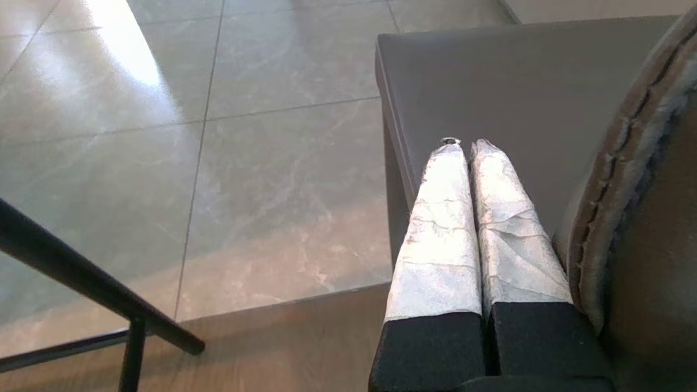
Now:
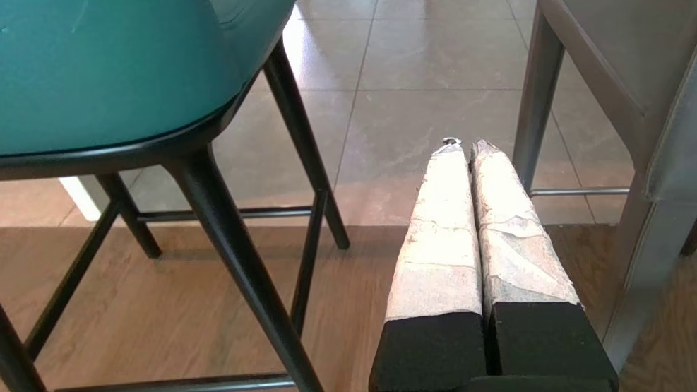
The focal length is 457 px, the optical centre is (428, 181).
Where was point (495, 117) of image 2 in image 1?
[369, 137]
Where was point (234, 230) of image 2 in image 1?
out of view
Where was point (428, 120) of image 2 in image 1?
[292, 151]
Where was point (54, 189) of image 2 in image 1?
out of view
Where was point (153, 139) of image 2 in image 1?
out of view
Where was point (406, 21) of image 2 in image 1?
[262, 15]
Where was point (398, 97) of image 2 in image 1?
[256, 124]
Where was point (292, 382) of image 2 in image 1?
out of view
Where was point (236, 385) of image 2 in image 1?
out of view
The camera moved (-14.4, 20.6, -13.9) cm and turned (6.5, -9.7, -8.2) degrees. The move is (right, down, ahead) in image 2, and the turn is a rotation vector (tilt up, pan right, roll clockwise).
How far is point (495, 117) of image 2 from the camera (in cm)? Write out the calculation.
In image 1: (369, 137)
Lens distortion: small
Without the rotation = (369, 137) rotated by (-6.5, 9.7, 8.2) degrees = (450, 187)
Disparity in y = 187 − 117 = 70 px
Pixels from centre = 187 − 181 = 6 px
Depth = (focal length × move down − pixels from centre × move ahead) / disparity = (457 × 20.6 − 6 × (-13.9)) / 70 = (9414.2 − (-83.4)) / 70 = 9497.6 / 70 = 135.7 cm
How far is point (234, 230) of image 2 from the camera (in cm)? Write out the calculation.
In image 1: out of view, so can't triangulate
Depth ≈ 46.4 cm
